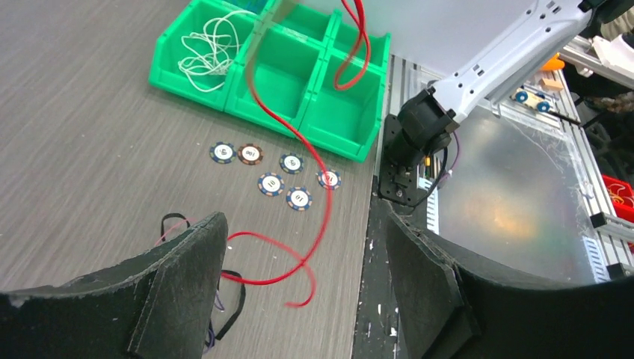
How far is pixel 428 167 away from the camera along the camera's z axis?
62.2 centimetres

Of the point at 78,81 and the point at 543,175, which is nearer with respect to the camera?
the point at 78,81

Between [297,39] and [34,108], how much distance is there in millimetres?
412

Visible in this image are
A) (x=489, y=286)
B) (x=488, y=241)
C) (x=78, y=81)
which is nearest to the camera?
(x=489, y=286)

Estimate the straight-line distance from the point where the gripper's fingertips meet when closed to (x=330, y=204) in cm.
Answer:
36.9

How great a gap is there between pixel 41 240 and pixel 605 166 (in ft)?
9.459

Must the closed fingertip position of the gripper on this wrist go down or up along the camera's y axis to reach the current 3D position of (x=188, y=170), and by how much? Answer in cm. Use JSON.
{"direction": "up", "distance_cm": 3.3}

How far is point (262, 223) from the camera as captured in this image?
0.467 meters

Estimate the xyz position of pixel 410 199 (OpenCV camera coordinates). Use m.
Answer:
(0.163, 0.033, 0.562)

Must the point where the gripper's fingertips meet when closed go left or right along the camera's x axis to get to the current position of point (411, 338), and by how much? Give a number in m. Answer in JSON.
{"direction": "right", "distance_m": 0.036}

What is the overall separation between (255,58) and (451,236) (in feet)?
1.510

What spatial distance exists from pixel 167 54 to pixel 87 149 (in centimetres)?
18.6

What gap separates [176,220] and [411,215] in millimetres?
369

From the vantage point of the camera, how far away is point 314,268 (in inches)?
17.96

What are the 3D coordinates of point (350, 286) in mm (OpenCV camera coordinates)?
(47, 150, 458)

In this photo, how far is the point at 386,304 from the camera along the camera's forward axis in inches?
18.08

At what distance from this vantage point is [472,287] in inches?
2.81

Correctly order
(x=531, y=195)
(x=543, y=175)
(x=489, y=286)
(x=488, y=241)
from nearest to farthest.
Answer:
1. (x=489, y=286)
2. (x=488, y=241)
3. (x=531, y=195)
4. (x=543, y=175)

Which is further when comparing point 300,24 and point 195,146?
point 300,24

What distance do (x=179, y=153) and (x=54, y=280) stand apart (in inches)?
8.49

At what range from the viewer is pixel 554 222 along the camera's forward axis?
0.650m

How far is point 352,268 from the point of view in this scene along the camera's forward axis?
47.3 centimetres

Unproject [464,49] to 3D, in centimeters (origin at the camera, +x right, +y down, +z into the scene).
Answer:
(34.1, -30.2, 74.2)

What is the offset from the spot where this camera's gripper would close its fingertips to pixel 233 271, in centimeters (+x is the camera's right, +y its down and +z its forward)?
(-10.4, 9.9, 26.5)

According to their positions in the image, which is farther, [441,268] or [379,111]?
[379,111]

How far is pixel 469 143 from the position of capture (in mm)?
698

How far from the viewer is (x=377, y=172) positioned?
0.581m
